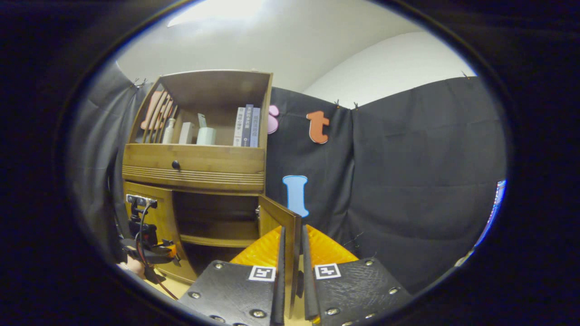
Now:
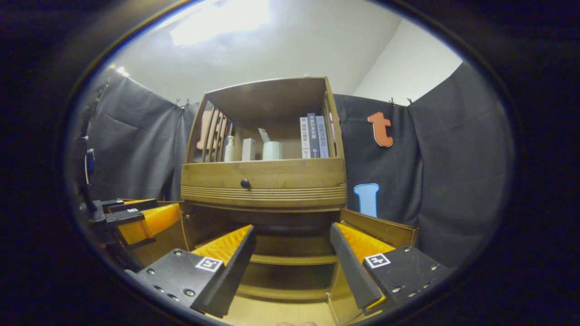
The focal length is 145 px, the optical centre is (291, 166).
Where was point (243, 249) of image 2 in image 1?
on the gripper
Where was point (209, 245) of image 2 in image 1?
moved
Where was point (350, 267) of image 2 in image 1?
on the gripper
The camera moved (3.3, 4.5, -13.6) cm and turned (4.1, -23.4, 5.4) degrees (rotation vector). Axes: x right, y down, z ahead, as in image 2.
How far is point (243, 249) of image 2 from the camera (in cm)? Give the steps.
Same point in image 1: it moves with the camera, so can't triangulate
Depth ~ 9.3 cm
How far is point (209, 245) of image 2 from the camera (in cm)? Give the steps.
Same point in image 1: it moved, so can't triangulate
Depth ~ 8.4 cm
